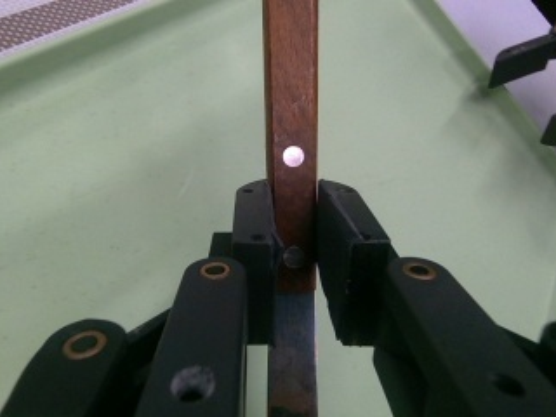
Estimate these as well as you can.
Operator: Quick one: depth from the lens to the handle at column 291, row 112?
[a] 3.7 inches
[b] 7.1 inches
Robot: [a] 3.7 inches
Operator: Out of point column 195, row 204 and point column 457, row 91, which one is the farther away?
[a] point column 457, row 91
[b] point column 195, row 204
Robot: [a] point column 457, row 91
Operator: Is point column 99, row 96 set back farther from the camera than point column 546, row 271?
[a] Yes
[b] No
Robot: [b] No
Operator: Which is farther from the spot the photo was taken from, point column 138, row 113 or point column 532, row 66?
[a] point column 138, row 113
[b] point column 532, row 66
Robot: [b] point column 532, row 66
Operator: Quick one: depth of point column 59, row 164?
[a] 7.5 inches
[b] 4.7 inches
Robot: [b] 4.7 inches
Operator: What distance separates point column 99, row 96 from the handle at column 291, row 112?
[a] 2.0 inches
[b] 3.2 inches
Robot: [b] 3.2 inches
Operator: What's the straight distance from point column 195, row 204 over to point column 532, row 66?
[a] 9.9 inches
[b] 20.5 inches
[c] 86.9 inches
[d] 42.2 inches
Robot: [a] 9.9 inches
